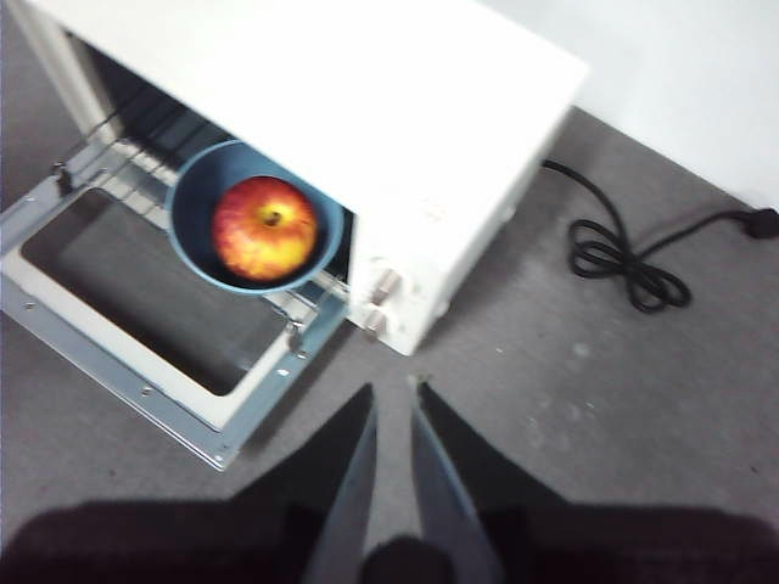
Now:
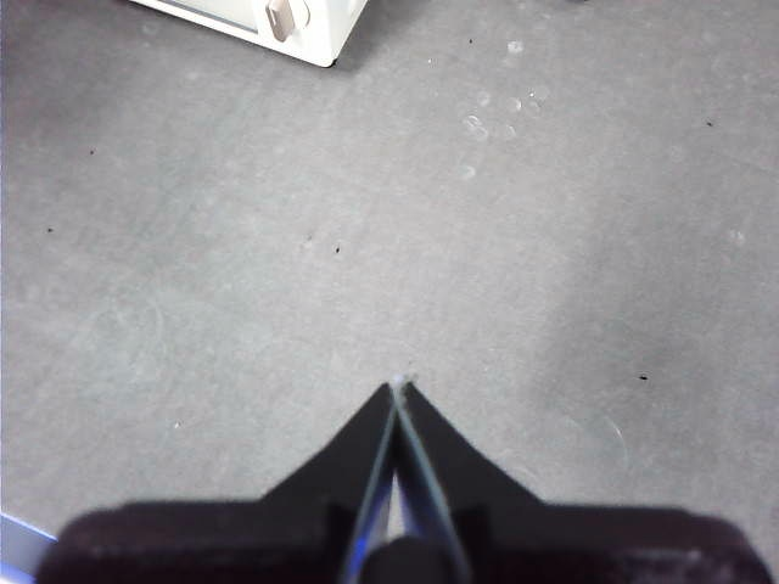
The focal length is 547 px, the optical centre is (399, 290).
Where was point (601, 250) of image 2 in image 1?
out of view
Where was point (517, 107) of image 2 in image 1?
[574, 417]
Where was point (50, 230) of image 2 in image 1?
[113, 470]
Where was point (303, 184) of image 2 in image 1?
hidden
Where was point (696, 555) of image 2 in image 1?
on the gripper
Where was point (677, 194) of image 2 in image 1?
hidden
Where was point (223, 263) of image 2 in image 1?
hidden
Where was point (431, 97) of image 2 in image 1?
[495, 390]
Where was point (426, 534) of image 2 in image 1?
on the gripper
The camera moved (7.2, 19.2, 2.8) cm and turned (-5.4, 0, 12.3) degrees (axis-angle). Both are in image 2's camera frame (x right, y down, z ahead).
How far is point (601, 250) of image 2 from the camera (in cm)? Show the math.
Same point in image 1: out of view, so can't triangulate
Estimated depth ≈ 43.9 cm
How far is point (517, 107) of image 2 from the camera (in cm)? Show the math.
Same point in image 1: (574, 417)
Lens distortion: small
Corrected for the turn = (574, 417) rotated by (5.4, 0, -12.3) degrees = (589, 325)
Parallax in y = 325 - 107 = 218 px
Pixels from centre = 325 - 290 = 35 px
Depth = (focal length · move down - pixels from centre · move ahead) / parallax = (547 · 19.2 - 35 · 2.8) / 218 = (10502.4 - 98) / 218 = 10404.4 / 218 = 47.7 cm
